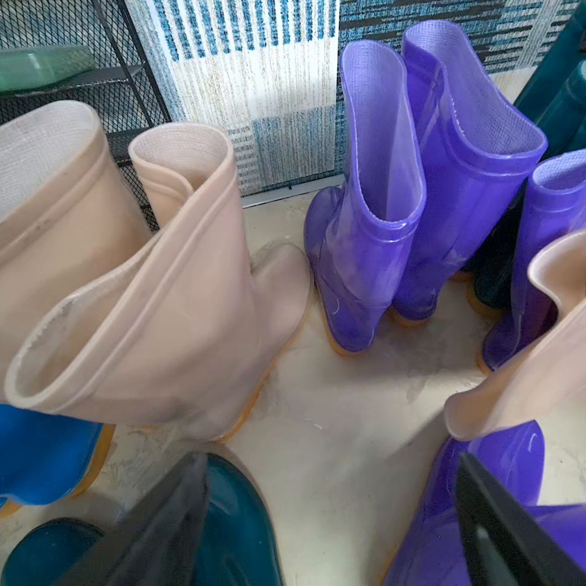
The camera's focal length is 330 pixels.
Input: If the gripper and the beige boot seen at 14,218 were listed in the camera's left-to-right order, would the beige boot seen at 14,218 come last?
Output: No.
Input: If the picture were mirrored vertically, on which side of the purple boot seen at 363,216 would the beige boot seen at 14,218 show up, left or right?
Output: Left.
